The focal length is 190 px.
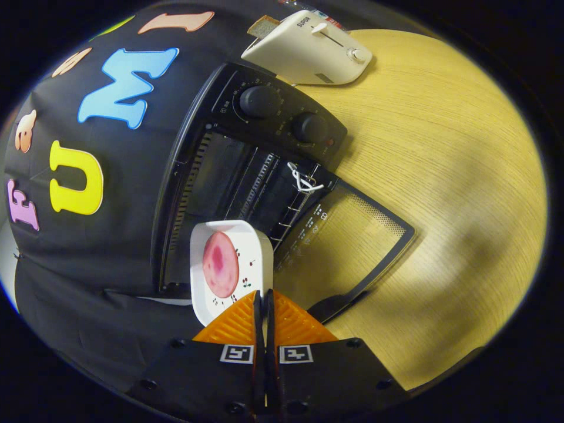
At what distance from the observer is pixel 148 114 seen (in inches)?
16.24

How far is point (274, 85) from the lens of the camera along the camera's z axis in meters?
0.146

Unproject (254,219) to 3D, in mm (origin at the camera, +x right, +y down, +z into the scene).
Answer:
(-50, 16, 342)

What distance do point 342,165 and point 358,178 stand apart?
35 mm

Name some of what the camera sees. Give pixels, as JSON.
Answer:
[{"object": "white toaster", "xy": [311, 49]}, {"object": "white plate", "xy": [231, 267]}, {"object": "wooden table", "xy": [452, 176]}, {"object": "open toaster oven", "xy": [240, 176]}]

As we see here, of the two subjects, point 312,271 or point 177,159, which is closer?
point 177,159

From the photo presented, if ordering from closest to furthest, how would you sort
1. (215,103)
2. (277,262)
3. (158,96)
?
(215,103), (277,262), (158,96)

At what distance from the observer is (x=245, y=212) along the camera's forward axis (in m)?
0.352

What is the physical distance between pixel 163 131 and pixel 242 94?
49.8 centimetres

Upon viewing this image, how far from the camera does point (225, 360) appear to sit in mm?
50

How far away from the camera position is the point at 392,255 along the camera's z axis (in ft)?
0.438

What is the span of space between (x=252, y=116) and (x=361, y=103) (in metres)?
0.183

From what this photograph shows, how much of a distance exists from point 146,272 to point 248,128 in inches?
35.91

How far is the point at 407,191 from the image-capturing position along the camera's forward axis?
0.174m

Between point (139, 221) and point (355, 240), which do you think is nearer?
point (355, 240)

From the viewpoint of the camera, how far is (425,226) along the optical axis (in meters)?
0.153

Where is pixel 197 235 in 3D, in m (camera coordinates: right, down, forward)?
(-0.110, 0.036, 0.233)

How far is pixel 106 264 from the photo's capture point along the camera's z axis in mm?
578
